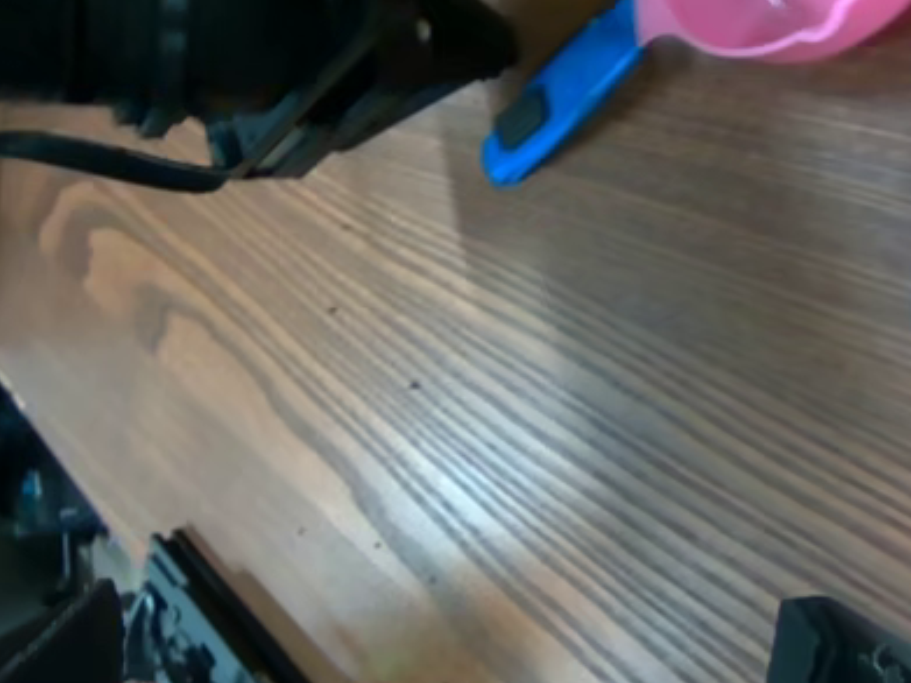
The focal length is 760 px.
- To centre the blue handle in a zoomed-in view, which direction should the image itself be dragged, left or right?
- Left
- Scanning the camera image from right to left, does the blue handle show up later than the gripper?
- No
